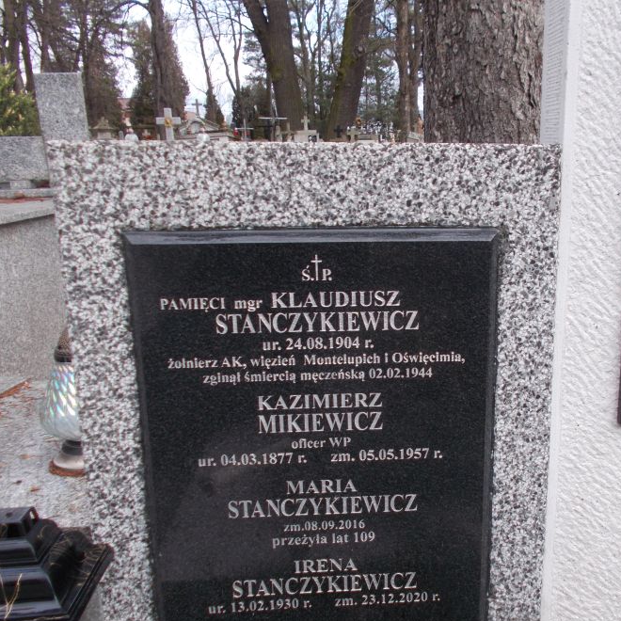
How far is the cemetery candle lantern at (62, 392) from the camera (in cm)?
152.6
